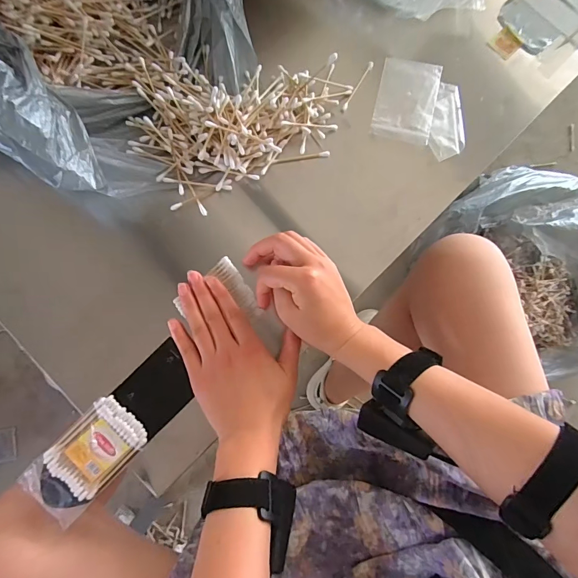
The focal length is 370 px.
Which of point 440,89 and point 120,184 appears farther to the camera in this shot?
point 440,89

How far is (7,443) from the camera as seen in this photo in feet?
2.643

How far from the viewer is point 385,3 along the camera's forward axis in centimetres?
43.9

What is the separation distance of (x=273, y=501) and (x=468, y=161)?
40.9 centimetres

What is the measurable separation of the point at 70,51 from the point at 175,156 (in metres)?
0.166

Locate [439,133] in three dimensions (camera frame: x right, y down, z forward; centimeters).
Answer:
(17.3, -17.9, 42.9)

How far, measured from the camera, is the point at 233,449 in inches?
12.43

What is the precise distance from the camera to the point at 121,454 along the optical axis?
34.8cm

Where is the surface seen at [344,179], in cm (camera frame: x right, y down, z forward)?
(6.4, -12.6, 42.8)

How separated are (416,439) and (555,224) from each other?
2.420ft

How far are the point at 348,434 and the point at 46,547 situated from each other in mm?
311

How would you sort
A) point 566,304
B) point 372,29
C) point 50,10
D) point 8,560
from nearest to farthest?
point 8,560
point 50,10
point 372,29
point 566,304

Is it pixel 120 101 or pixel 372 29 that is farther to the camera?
pixel 372 29

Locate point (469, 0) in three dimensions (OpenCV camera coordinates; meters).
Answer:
(0.214, -0.342, 0.442)

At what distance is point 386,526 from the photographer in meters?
0.367

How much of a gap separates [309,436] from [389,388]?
0.173 metres

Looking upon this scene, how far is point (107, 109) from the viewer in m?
0.389

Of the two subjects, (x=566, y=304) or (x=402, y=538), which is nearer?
(x=402, y=538)

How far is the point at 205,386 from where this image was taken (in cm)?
35.1

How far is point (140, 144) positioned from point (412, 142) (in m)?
0.303

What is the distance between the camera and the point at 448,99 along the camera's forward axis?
1.430 feet

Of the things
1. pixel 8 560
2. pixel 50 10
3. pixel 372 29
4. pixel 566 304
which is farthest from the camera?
pixel 566 304

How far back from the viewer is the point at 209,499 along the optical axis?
0.286 m
